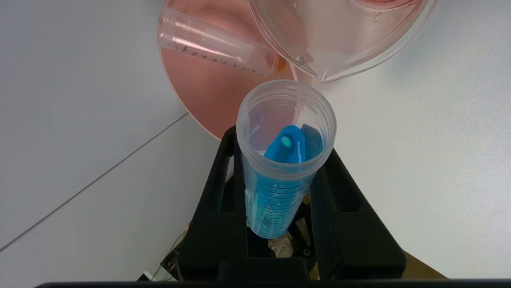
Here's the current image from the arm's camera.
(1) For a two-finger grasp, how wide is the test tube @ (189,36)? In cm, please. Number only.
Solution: 2.9
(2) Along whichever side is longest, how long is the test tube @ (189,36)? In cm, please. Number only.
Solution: 11.1
